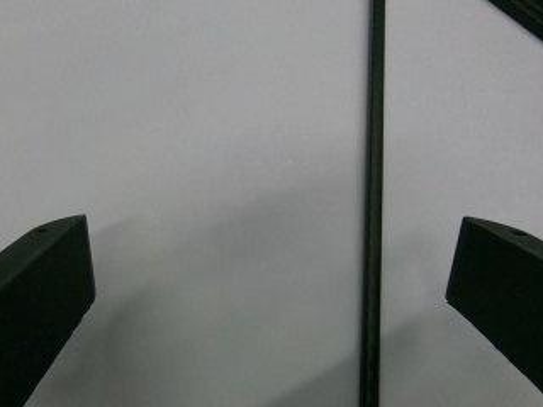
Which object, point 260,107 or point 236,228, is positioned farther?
point 260,107

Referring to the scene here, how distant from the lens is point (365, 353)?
0.347 feet

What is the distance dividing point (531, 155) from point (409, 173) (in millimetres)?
47

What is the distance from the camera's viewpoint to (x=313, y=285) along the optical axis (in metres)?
0.11

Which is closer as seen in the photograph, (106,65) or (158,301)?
(158,301)

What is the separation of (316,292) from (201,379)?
41mm

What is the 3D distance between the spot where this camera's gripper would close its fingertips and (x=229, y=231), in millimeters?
13

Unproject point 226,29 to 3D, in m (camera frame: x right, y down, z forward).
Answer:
(-0.019, -0.074, 0.154)

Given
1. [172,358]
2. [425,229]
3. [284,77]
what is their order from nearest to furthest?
1. [172,358]
2. [425,229]
3. [284,77]

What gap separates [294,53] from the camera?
0.15 meters

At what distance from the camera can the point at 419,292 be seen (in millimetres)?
114

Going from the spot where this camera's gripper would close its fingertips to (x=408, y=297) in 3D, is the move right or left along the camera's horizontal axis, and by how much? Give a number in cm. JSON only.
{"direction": "right", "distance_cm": 4.1}

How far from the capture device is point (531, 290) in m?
0.07

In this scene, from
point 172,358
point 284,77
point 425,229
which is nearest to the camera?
point 172,358

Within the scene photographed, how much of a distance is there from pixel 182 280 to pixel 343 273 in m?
0.05

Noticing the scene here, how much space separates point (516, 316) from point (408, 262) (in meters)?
0.04

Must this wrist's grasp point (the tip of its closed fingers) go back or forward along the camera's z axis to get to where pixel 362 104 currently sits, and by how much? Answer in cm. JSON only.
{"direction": "forward", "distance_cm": 2.9}

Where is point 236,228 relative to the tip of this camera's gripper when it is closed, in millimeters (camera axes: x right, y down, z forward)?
(-10, 0, 4)

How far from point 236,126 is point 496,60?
0.368 ft

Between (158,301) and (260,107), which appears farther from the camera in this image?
(260,107)

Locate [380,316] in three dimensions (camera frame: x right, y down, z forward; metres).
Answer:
(0.032, 0.033, 0.111)

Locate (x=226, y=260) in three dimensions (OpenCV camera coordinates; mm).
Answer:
(-14, 18, 113)

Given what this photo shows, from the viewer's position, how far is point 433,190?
0.13 meters

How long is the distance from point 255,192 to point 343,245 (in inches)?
1.30

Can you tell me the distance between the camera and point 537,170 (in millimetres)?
138

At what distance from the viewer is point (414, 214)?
0.12m

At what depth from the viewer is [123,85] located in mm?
137
